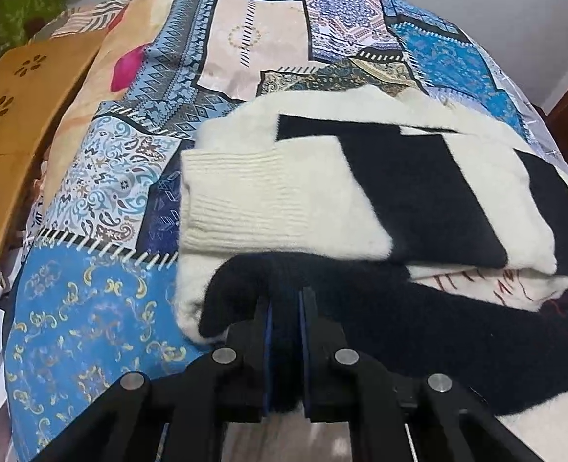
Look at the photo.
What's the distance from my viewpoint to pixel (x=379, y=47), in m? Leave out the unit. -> 0.412
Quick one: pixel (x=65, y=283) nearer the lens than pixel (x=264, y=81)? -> yes
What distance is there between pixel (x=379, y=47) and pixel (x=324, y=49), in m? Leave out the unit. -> 0.093
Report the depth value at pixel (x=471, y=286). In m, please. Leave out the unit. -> 0.178
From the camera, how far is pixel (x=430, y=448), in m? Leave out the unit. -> 0.054
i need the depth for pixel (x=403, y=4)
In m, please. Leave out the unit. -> 0.489
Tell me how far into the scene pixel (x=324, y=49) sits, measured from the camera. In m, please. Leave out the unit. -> 0.423
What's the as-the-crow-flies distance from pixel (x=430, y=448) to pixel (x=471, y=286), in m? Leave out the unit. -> 0.156
